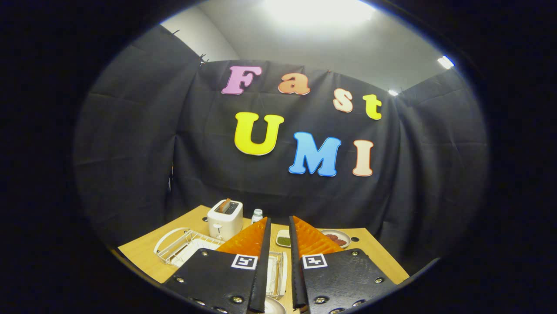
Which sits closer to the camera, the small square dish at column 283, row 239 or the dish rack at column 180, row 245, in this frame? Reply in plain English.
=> The dish rack is nearer.
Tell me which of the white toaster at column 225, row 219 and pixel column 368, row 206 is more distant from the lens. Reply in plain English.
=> Pixel column 368, row 206, I'd say.
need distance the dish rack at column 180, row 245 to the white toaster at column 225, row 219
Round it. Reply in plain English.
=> It's about 26cm.
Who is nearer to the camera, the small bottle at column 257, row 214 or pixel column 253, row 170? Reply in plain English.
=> It looks like the small bottle at column 257, row 214 is nearer.
